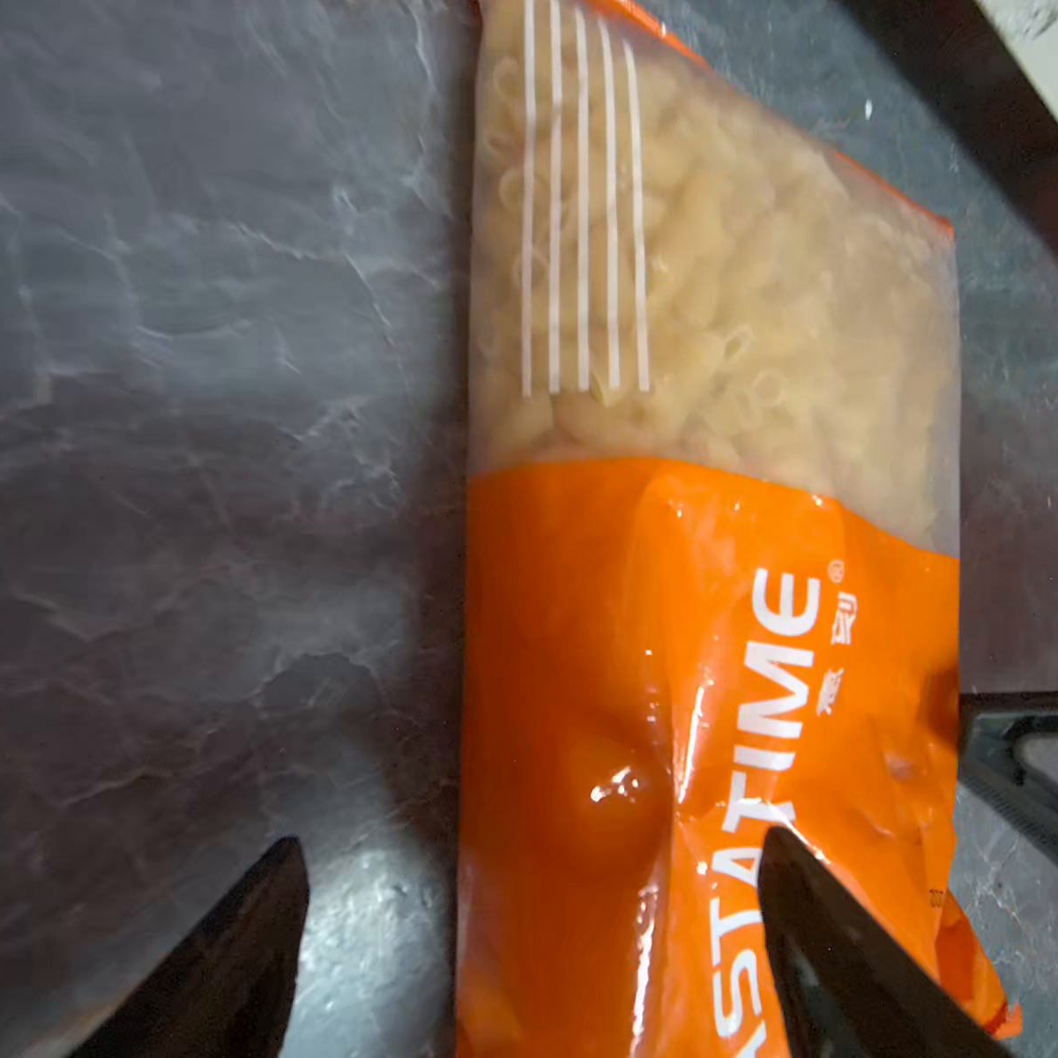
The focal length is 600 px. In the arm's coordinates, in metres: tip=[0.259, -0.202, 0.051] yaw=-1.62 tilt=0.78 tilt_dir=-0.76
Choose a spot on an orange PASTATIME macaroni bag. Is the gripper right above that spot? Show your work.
Orange PASTATIME macaroni bag: pixel (712, 659)
Where the gripper would land: (421, 792)
Gap right in the image ≈ 0.041 m
Gap up in the image ≈ 0.029 m
Image right, in the arm's axes = (cos(yaw), sin(yaw)) = (cos(-1.62), sin(-1.62)) = (-0.049, -0.999)
Image up, in the arm's axes = (-sin(yaw), cos(yaw)) = (0.999, -0.049)
Move = gap right · image right + gap up · image up = 0.041 · (-0.049, -0.999) + 0.029 · (0.999, -0.049) = (0.027, -0.042) m
New position = tip + move = (0.259, -0.202) + (0.027, -0.042) = (0.286, -0.244) m
Length of the move = √(0.027² + (-0.042)²) = 0.050 m
Lined up (within 0.02 m)? 0.050 ≥ 0.02, so no
